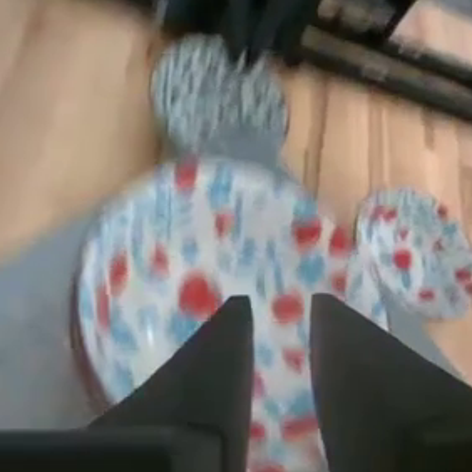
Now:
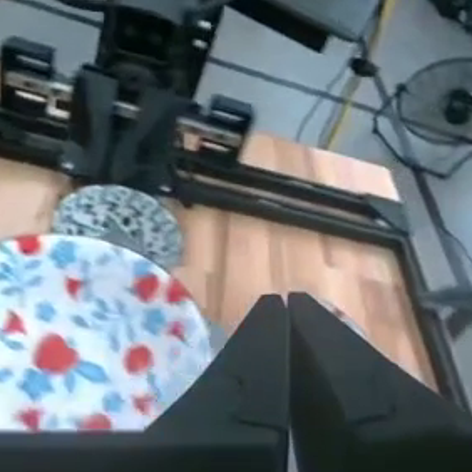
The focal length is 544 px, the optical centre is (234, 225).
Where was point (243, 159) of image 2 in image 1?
[347, 12]
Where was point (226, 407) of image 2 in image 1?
on the gripper
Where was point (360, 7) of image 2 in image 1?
out of view
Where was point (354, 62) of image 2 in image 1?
out of view
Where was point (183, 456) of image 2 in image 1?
on the gripper
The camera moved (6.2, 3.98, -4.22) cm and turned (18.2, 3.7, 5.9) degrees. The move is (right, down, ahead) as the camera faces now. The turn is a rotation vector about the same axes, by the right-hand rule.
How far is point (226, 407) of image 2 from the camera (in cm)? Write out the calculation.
In image 1: it moves with the camera, so can't triangulate
Depth by eye ≈ 6.2 cm
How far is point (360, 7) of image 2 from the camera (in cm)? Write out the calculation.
In image 1: out of view, so can't triangulate
Depth by eye ≈ 89.5 cm
